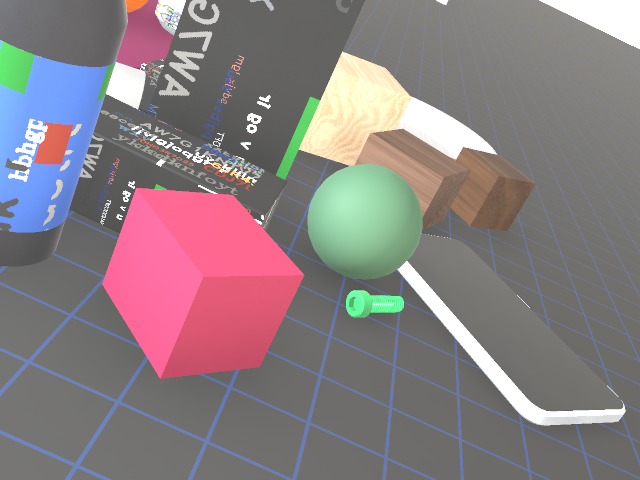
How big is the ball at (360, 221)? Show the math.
Physical span ≈ 5.5 cm
Endpoints: (307, 221), (422, 221)
Span in the image = 422 − 307 = 115 px
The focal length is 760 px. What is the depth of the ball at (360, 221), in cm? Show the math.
Distance = focal length × physical span ÷ span in the image = 760 × 5.5 ÷ 115 = 36.3 cm
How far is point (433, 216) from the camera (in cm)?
48.3
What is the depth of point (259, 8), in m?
0.34
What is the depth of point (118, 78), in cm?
40.1
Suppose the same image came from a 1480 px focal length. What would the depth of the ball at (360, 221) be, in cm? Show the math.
Distance = focal length × physical span ÷ span in the image = 1480 × 5.5 ÷ 115 = 70.8 cm
